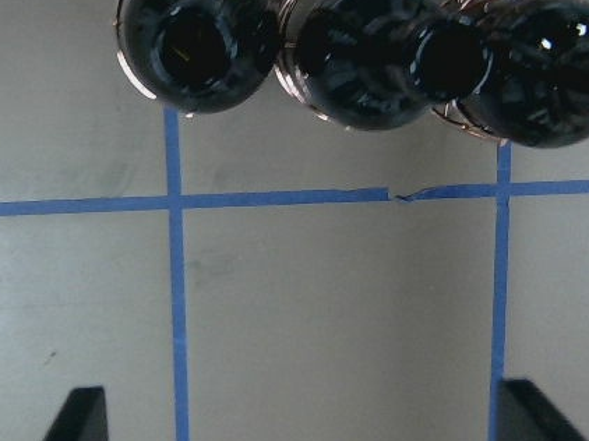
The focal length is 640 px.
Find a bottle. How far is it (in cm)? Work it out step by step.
Location: (567, 78)
Endpoints: (576, 0), (576, 141)
Apparent size = 141 - 0 = 141 px
Physical size ≈ 6.3 cm
Depth = focal length · physical size / apparent size = 640 · 6.3 / 141 = 28.6 cm
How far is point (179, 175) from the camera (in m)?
0.457
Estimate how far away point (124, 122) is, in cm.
45.0
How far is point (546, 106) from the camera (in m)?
0.285
